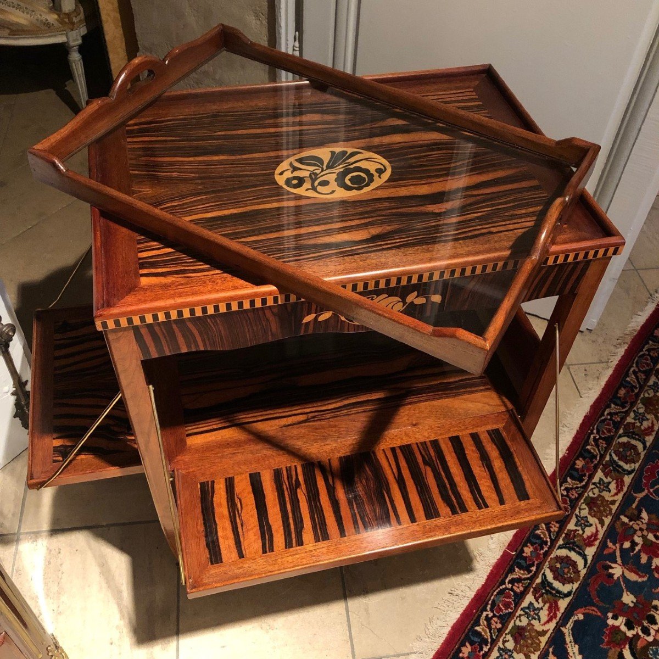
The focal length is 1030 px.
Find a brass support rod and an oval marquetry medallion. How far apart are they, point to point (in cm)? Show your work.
Brass support rod: at (168, 489), depth: about 129.6 cm
Oval marquetry medallion: at (333, 172), depth: about 124.5 cm
Difference in the image plane: about 44.3 cm
Depth difference = 129.6 - 124.5 = 5.1 cm
Straight-line distance = sqrt(difference in the image plane^2 + depth difference^2) = sqrt(44.3^2 + 5.1^2) = 44.6 cm
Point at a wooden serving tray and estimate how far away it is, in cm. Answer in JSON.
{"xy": [333, 159], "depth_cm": 126.4}
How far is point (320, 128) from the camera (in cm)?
131.6
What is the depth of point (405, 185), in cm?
123.5
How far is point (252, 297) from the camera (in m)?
1.12
